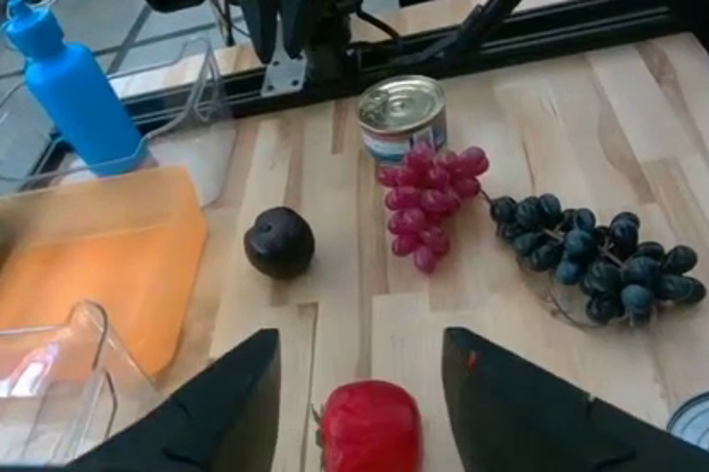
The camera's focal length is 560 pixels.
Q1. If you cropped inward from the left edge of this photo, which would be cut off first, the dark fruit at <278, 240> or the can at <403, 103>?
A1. the dark fruit

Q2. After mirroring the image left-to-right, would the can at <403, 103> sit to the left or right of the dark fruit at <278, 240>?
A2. left

